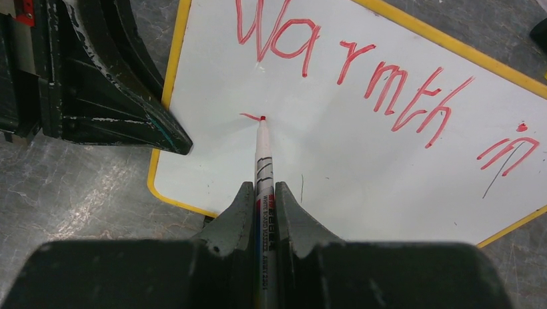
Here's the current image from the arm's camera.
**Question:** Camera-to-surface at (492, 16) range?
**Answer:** 39.8 cm.

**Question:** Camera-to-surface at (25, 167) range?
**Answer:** 25.0 cm.

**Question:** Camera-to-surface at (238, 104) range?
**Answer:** 18.8 cm.

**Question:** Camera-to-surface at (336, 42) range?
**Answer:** 15.8 cm.

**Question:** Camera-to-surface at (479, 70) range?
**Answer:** 16.1 cm.

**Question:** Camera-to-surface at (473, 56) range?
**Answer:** 15.6 cm.

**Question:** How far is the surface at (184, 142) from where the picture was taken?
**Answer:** 20.3 cm.

